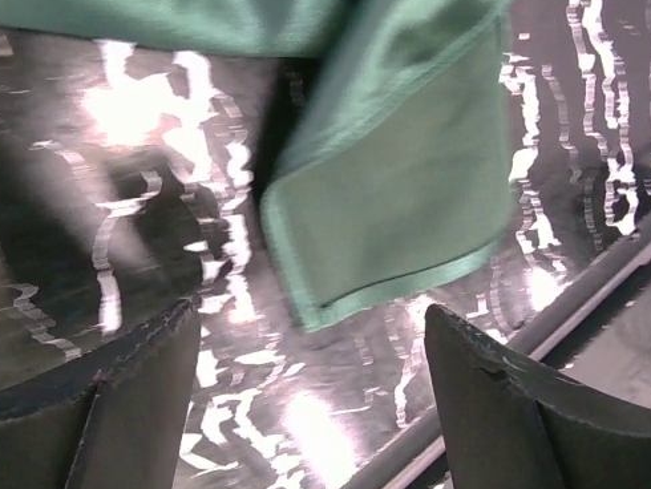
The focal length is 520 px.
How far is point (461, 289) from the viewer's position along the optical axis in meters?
0.231

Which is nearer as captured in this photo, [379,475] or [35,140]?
[35,140]

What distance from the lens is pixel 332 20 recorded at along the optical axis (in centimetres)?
16.2

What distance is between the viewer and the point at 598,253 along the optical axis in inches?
10.86

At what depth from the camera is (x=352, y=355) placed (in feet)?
0.682

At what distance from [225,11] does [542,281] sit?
19.3 centimetres

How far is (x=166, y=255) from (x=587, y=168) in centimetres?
20.7

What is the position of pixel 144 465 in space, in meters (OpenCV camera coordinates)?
(-0.035, 0.043, 0.098)

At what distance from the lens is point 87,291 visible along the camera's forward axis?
15.3cm

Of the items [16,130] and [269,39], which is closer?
[16,130]

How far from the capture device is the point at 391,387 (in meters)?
0.222

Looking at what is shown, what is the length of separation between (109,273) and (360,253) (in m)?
0.090

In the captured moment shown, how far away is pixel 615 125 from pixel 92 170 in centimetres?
24.3

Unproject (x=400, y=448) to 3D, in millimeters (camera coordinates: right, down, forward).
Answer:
(34, 93, 235)

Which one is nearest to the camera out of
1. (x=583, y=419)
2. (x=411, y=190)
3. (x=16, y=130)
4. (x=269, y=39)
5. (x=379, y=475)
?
(x=583, y=419)

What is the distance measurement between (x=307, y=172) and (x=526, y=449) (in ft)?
0.396

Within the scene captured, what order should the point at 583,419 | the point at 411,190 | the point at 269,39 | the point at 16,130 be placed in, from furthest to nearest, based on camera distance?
the point at 411,190 → the point at 269,39 → the point at 16,130 → the point at 583,419

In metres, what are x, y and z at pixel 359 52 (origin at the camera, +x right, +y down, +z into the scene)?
(0.010, -0.055, 0.149)

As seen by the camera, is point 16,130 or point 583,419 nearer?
point 583,419

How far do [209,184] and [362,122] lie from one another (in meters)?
0.052

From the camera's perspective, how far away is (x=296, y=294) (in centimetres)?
18.9

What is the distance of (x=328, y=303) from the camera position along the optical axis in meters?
0.197

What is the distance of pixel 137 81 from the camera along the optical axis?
14.8 cm
